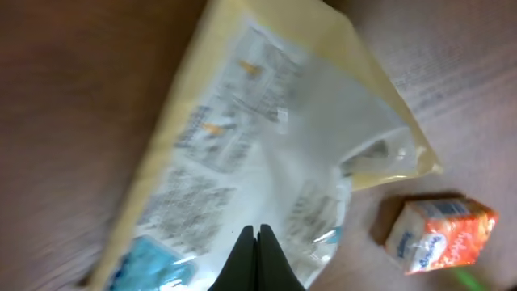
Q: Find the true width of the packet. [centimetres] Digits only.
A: 5.7
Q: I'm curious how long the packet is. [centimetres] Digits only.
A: 8.4
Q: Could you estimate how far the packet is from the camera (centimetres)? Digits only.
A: 19.0
